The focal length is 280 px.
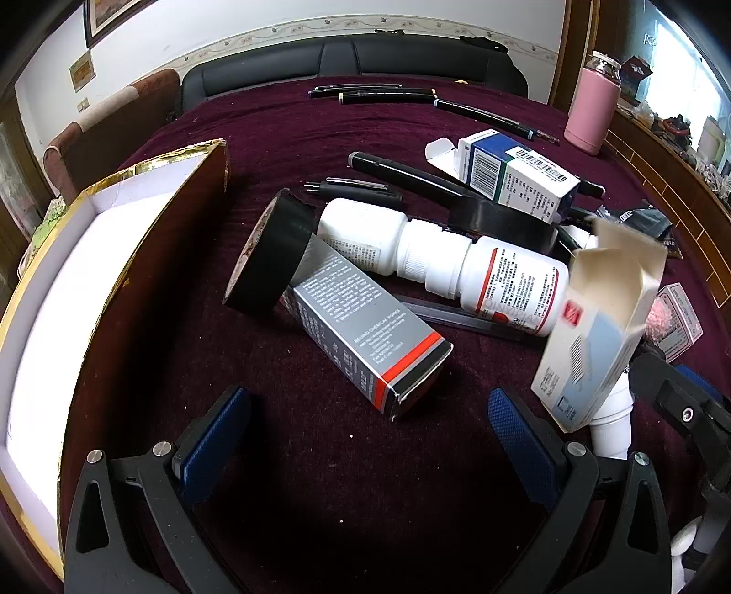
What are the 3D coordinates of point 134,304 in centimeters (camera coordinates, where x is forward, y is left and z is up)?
(11.7, 12.9, 0.3)

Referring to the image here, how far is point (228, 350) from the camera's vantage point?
5.15 inches

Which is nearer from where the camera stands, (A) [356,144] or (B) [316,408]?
(B) [316,408]

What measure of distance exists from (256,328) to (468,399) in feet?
0.360

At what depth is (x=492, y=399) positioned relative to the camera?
10.7 cm

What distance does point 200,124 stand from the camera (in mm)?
352

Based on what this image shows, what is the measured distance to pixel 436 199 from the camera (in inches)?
7.35

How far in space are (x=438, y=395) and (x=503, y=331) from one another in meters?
0.051

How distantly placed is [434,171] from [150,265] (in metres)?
0.227

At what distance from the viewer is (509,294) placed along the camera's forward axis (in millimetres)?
113

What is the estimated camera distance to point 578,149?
11.55 inches

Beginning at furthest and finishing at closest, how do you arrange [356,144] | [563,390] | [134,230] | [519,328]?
1. [356,144]
2. [134,230]
3. [519,328]
4. [563,390]

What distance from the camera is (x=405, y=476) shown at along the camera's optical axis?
99mm

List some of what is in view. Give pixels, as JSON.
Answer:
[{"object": "small recessed silver screw", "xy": [686, 413]}]

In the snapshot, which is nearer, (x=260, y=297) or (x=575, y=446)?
(x=575, y=446)

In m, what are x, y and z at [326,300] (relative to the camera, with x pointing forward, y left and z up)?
(0.112, 0.016, 0.003)

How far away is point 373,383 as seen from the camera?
0.331 feet

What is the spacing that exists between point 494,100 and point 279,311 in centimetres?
56.0
